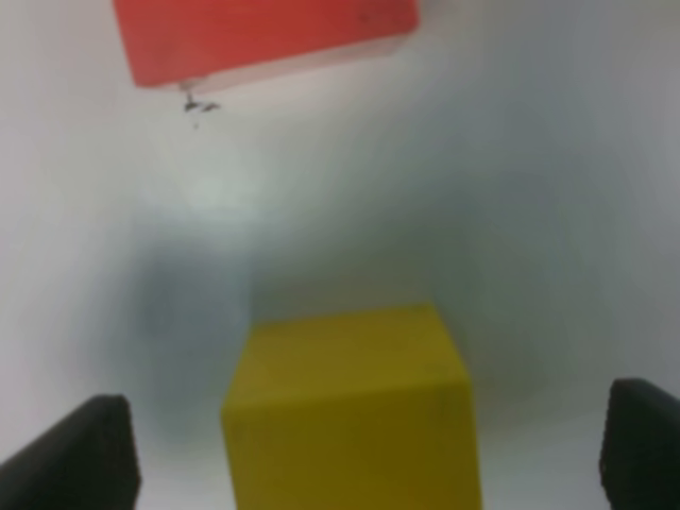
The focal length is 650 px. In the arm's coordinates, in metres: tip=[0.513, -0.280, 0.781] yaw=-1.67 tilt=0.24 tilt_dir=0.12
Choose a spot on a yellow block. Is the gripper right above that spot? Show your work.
Yellow block: at (345, 408)
Spot straight below the gripper: (355, 416)
Offset right in the image: about -0.002 m
Offset up in the image: about 0.009 m
Image right, in the arm's axes = (cos(yaw), sin(yaw)) = (cos(-1.67), sin(-1.67)) = (-0.099, -0.995)
Image up, in the arm's axes = (-sin(yaw), cos(yaw)) = (0.995, -0.099)
Move = offset right * image right + offset up * image up = -0.002 * (-0.099, -0.995) + 0.009 * (0.995, -0.099) = (0.009, 0.001) m
Goal = tip + move = (0.513, -0.280) + (0.009, 0.001) = (0.522, -0.279) m
Length of the move = sqrt(0.009^2 + 0.001^2) = 0.009 m
Lined up (within 0.02 m)? 0.009 < 0.02, so yes
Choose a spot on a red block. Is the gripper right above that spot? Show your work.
Red block: at (267, 36)
Spot straight below the gripper: (355, 416)
Offset right in the image: about -0.013 m
Offset up in the image: about 0.064 m
Image right, in the arm's axes = (cos(yaw), sin(yaw)) = (cos(-1.67), sin(-1.67)) = (-0.099, -0.995)
Image up, in the arm's axes = (-sin(yaw), cos(yaw)) = (0.995, -0.099)
Move = offset right * image right + offset up * image up = -0.013 * (-0.099, -0.995) + 0.064 * (0.995, -0.099) = (0.065, 0.007) m
Goal = tip + move = (0.513, -0.280) + (0.065, 0.007) = (0.578, -0.273) m
Length of the move = sqrt(0.065^2 + 0.007^2) = 0.065 m
Lined up (within 0.02 m)? 0.065 >= 0.02, so no
